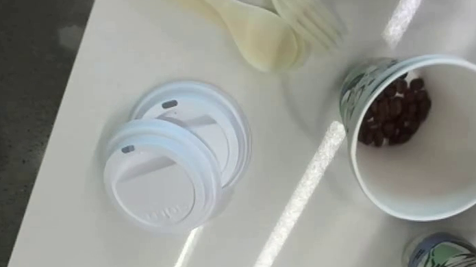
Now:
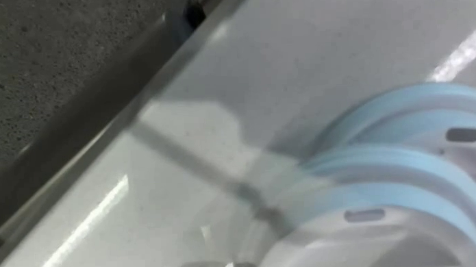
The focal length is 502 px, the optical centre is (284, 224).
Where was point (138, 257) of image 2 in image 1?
[77, 192]
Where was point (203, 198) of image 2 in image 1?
[90, 159]
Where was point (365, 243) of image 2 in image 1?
[138, 156]
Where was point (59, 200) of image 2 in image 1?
[37, 175]
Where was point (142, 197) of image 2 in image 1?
[67, 166]
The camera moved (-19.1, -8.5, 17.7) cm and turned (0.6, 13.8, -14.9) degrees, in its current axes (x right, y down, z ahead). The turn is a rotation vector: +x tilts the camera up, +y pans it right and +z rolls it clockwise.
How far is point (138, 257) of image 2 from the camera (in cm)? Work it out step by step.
In image 1: (77, 192)
Lens distortion: small
Corrected for the turn = (77, 192) rotated by (-0.6, -13.8, 14.9) degrees = (-64, 116)
Parallax in x = -64 − 138 = -202 px
Pixels from centre = -64 − 284 = -348 px
Depth = (focal length × move right − pixels from centre × move ahead) / parallax = (502 × (-19.1) − (-348) × 17.7) / (-202) = (-9588.2 − (-6159.6)) / (-202) = -3428.6 / (-202) = 17.0 cm
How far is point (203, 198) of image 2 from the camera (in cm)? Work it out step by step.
In image 1: (90, 159)
Lens distortion: small
Corrected for the turn = (90, 159) rotated by (-0.6, -13.8, 14.9) degrees = (-37, 85)
Parallax in x = -37 − 203 = -240 px
Pixels from centre = -37 − 284 = -321 px
Depth = (focal length × move right − pixels from centre × move ahead) / parallax = (502 × (-19.1) − (-321) × 17.7) / (-240) = (-9588.2 − (-5681.7)) / (-240) = -3906.5 / (-240) = 16.3 cm
